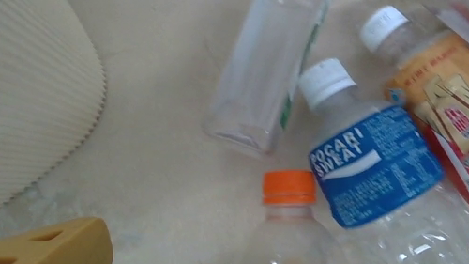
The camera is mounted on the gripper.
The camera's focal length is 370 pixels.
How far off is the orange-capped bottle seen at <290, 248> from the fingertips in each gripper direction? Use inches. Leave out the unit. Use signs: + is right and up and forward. [0.1, -3.3, 2.6]
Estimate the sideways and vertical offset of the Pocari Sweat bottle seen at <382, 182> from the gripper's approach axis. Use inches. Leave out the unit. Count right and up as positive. [1.8, -1.7]
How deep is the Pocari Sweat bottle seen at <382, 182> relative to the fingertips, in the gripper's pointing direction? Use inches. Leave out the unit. 2.8
